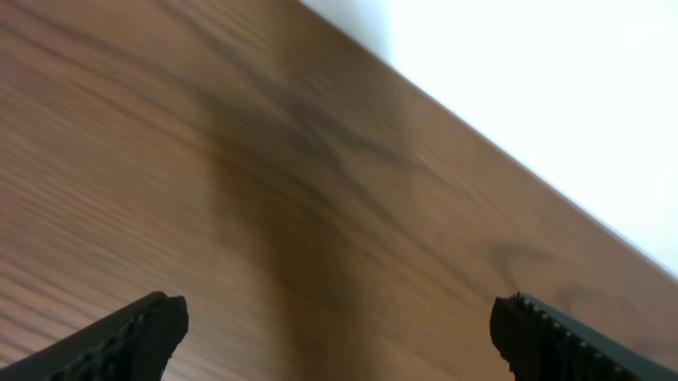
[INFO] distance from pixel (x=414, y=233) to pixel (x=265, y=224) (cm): 12.6
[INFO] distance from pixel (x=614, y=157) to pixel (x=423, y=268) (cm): 17.8
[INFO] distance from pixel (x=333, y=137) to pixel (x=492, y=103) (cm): 13.6
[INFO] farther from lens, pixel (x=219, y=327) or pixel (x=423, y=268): pixel (x=423, y=268)
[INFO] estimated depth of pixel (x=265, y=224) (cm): 25.2
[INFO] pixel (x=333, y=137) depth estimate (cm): 28.6
